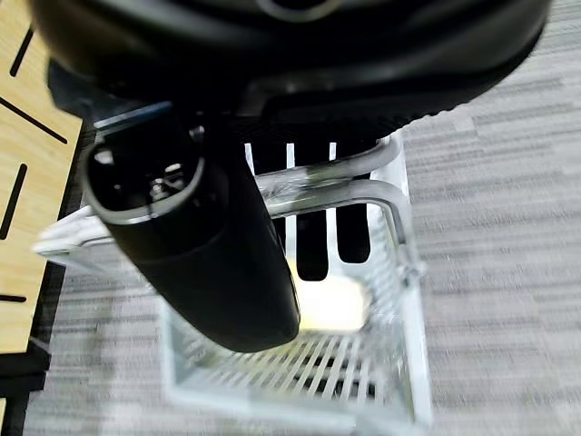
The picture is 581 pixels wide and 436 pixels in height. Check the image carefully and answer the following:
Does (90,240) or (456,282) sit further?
(456,282)

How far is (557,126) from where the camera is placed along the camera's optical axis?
2.013ft

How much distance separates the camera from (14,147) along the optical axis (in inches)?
28.05

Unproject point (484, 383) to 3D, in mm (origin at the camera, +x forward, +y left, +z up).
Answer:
(477, -343, -277)

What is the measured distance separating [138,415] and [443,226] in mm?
766

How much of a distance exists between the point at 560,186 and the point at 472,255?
24.6 cm

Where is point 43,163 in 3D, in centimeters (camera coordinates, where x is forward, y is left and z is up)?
(78.7, 71.3, 18.3)

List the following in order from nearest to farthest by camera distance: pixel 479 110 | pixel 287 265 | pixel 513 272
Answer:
pixel 287 265 < pixel 513 272 < pixel 479 110

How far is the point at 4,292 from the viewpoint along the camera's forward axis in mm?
651

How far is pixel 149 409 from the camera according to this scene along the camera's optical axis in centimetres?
58.3

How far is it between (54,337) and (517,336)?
3.390ft

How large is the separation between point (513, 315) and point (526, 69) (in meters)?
0.62

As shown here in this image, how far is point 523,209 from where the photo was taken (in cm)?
56.5

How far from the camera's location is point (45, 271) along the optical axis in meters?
0.76

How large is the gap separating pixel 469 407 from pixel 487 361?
84 mm

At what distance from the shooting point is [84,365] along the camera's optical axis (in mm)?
644

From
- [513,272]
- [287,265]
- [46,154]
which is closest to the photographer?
[287,265]

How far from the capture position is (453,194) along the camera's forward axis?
59.9 cm

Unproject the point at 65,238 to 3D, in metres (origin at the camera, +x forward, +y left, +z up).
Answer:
(0.159, 0.131, -0.007)

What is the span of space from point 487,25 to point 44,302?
1000mm

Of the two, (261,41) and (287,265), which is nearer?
(261,41)

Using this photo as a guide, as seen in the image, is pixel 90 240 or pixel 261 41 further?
pixel 90 240

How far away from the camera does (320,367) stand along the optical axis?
1.138ft
